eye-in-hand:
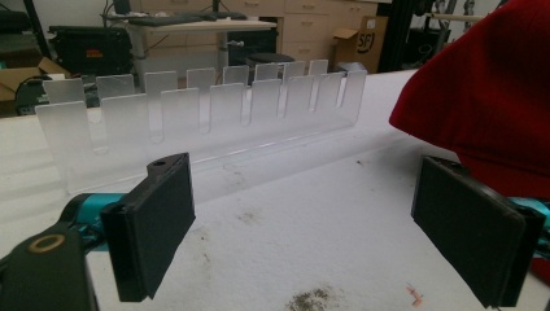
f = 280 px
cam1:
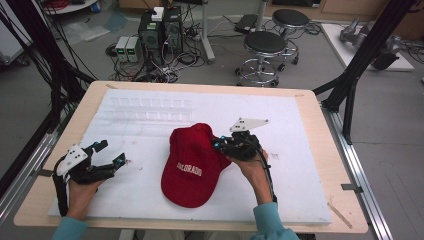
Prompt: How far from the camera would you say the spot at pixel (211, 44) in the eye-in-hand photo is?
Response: 220.8 cm.

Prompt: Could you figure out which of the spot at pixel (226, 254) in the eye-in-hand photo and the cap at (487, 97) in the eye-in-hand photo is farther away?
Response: The cap at (487, 97) in the eye-in-hand photo.

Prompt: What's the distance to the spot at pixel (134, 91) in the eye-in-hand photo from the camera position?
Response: 25.3 cm.

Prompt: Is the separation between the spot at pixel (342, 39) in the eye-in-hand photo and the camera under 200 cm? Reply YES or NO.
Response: NO.

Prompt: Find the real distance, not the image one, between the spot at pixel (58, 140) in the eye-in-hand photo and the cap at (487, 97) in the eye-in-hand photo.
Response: 31.9 cm.

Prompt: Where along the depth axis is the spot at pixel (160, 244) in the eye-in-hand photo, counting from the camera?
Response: 7.6 cm.

